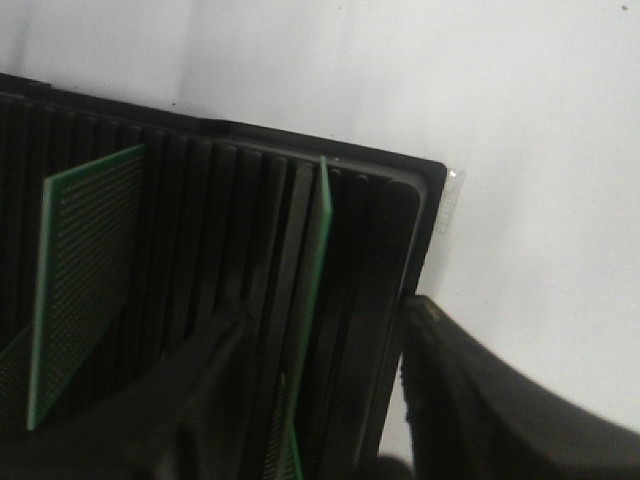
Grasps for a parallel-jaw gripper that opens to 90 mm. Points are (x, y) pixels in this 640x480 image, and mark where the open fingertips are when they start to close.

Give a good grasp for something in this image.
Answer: [[282, 247], [363, 261]]

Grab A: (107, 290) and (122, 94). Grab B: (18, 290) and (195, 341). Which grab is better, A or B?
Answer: B

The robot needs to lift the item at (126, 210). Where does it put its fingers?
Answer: [[32, 260], [183, 311]]

